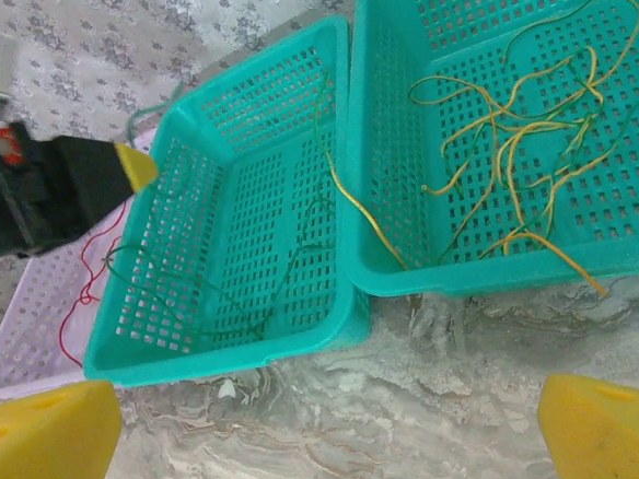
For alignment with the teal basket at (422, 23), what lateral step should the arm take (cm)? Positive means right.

10.2

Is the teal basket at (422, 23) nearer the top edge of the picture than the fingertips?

yes

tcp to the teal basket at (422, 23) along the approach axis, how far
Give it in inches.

16.6

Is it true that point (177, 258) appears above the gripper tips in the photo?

yes

